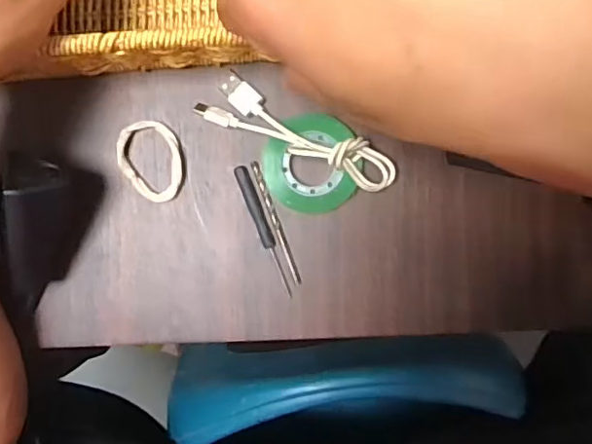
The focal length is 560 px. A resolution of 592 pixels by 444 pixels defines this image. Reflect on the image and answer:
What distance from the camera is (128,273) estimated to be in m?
0.316

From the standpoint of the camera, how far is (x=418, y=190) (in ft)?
1.043

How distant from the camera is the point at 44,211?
0.885 feet

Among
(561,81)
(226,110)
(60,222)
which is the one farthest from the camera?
(226,110)

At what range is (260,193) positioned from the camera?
1.028ft

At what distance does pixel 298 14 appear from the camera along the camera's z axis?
0.163 metres

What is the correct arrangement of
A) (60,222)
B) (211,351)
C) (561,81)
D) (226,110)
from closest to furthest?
1. (561,81)
2. (60,222)
3. (226,110)
4. (211,351)

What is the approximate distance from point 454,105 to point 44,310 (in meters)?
0.266

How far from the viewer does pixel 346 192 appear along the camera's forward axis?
1.020 feet

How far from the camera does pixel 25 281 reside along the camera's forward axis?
0.939ft

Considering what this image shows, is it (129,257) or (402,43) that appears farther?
(129,257)

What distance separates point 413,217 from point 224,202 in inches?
4.24

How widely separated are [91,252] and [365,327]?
16.5cm

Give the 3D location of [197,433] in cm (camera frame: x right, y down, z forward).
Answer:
(-7.5, 16.0, 41.9)

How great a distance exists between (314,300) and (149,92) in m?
0.151

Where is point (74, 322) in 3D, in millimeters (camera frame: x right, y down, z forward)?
(-127, 58, 314)

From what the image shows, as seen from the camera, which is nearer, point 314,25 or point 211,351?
point 314,25

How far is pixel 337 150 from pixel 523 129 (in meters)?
0.151

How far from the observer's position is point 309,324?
32.3cm

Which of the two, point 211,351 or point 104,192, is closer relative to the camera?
point 104,192

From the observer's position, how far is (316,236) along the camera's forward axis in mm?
317

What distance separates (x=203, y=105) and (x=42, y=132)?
93mm

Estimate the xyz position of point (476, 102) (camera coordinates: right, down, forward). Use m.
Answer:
(0.046, -0.030, 0.143)
